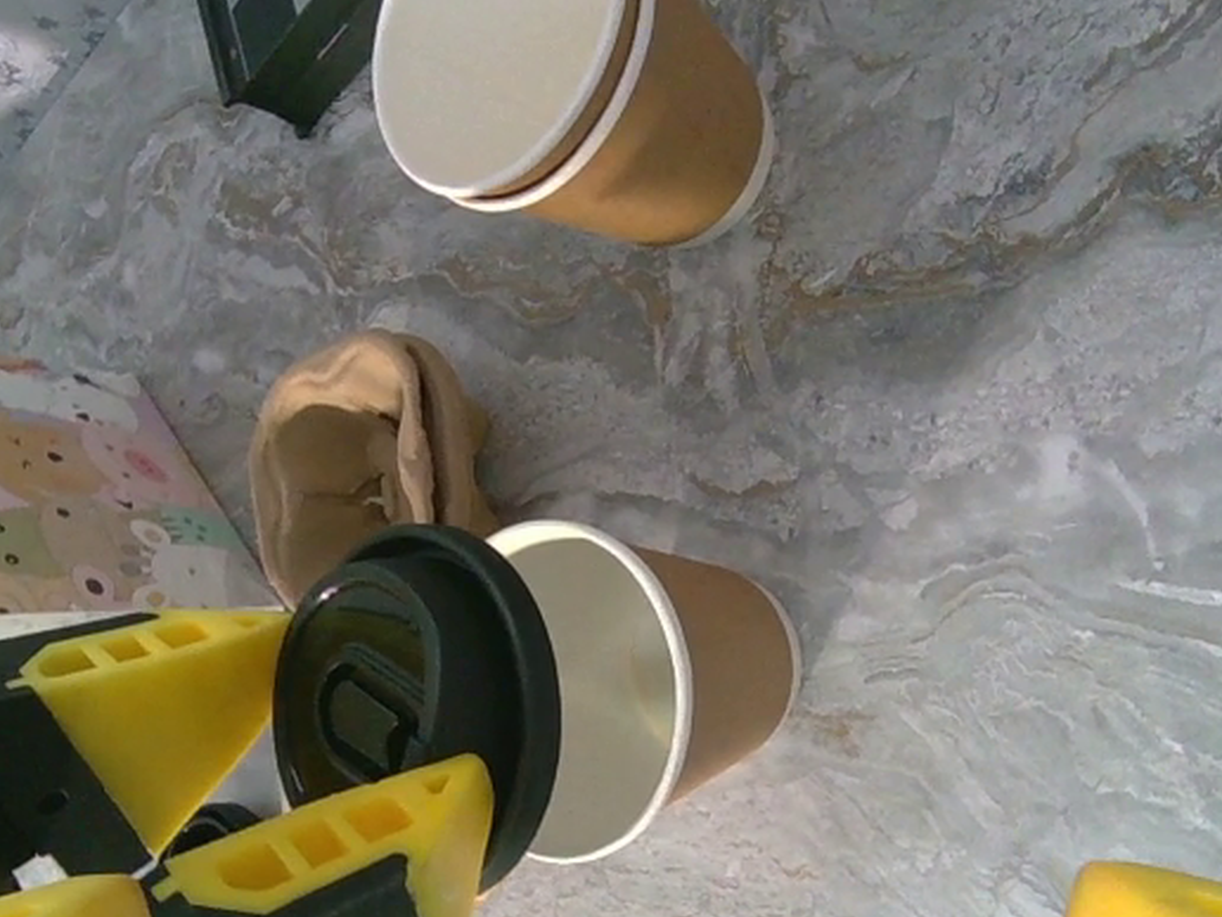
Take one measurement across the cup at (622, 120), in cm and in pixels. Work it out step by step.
Physical size ≈ 12.1 cm
Edge pixels: (380, 120), (770, 120)
Size in pixels = 770 - 380 = 390 px
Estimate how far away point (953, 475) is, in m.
0.267
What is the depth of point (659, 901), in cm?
32.8
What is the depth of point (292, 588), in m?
0.371
